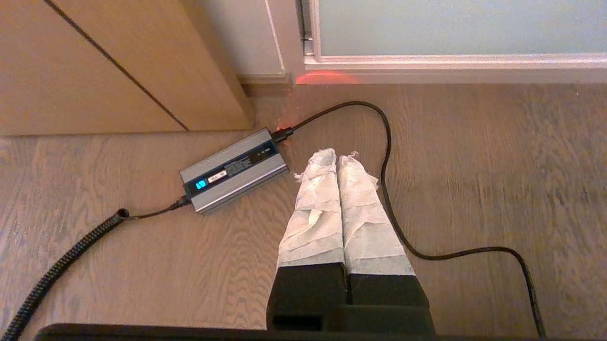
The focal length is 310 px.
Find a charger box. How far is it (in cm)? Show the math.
Position in the image: (234, 171)
Endpoints: (186, 196), (278, 148)
Size in pixels = √((278 − 186)² + (196 − 148)²) = 104 px
True size ≈ 22.6 cm
Depth = focal length × true size / size in pixels = 310 × 22.6 / 104 = 67.4 cm
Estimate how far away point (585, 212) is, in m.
0.66
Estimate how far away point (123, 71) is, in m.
0.53
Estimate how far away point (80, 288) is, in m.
0.70
